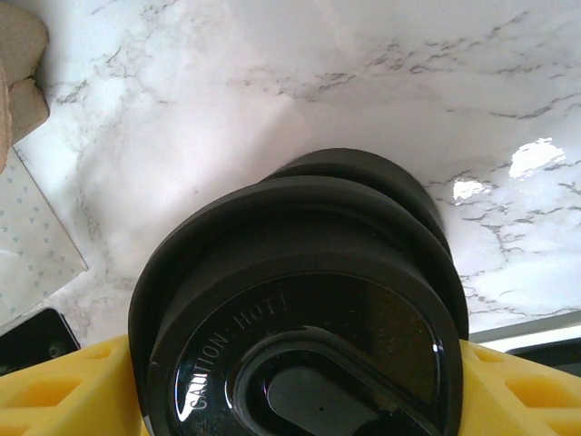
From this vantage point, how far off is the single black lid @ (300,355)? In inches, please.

3.0 in

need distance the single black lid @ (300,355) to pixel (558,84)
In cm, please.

11.7 cm

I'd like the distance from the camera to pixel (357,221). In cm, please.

8.4 cm

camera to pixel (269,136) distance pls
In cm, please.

16.1 cm

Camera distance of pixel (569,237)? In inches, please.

5.3 in

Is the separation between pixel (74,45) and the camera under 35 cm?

yep

